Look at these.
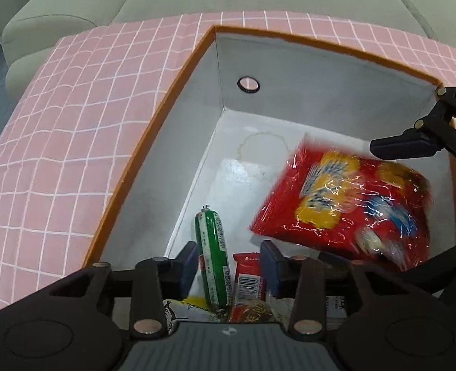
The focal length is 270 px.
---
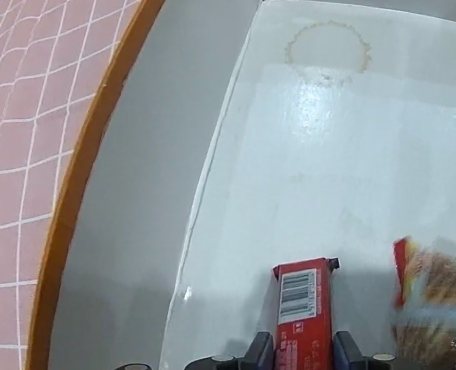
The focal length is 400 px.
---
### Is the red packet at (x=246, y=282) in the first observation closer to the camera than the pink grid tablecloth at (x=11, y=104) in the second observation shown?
Yes

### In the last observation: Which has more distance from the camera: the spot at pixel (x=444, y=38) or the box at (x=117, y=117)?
The spot at pixel (x=444, y=38)

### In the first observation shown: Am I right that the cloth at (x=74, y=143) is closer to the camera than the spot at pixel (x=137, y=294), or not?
No

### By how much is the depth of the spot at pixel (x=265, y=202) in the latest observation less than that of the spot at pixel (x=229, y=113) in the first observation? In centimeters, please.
7.2 cm

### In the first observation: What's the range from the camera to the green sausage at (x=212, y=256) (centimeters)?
20.9 cm

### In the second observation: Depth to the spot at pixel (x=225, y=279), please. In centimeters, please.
21.9 cm

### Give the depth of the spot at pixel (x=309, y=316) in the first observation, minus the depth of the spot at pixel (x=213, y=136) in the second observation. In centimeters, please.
-18.4 cm

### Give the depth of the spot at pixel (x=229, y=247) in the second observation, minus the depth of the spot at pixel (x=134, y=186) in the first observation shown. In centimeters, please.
6.9 cm

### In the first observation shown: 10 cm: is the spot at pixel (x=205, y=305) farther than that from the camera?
Yes

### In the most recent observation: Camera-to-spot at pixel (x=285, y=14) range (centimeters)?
27.0 cm

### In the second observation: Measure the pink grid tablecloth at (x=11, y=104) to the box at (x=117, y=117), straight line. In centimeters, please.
24.0 cm

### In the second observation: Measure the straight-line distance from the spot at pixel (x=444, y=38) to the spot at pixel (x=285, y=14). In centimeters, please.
11.3 cm

